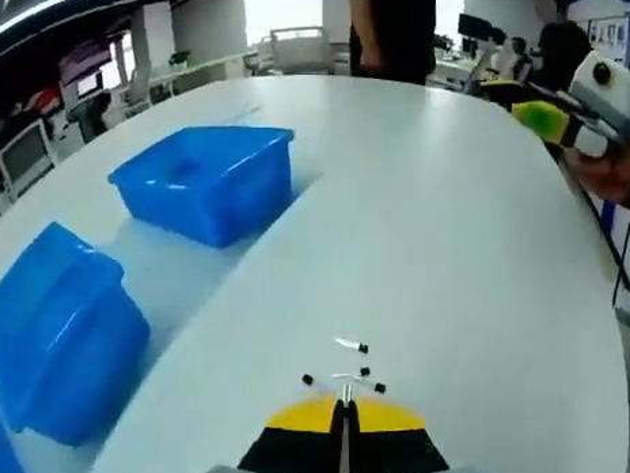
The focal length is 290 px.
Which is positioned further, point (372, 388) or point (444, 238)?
point (444, 238)

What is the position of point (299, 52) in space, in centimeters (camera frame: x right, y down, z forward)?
(-13.7, -133.5, 175.4)

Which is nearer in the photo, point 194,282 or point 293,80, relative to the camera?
point 194,282

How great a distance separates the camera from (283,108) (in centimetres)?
53.1

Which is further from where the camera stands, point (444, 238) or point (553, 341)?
point (444, 238)

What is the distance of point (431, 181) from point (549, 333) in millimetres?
193

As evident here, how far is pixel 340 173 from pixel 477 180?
0.157m

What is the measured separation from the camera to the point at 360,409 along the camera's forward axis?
0.093 m

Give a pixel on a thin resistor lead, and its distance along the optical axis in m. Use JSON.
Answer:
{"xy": [345, 392], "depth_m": 0.123}

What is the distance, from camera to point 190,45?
431.6cm

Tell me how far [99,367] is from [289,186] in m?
0.222

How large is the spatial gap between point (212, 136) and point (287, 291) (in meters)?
0.218

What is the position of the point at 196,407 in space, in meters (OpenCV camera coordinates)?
(-0.066, 0.088, 0.123)

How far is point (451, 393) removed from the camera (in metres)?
0.120

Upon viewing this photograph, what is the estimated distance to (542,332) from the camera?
138 mm

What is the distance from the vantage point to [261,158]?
0.221 m

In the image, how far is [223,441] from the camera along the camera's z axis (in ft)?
0.359

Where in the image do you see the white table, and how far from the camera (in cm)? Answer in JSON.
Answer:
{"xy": [467, 271], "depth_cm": 18.5}

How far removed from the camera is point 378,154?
1.093 ft
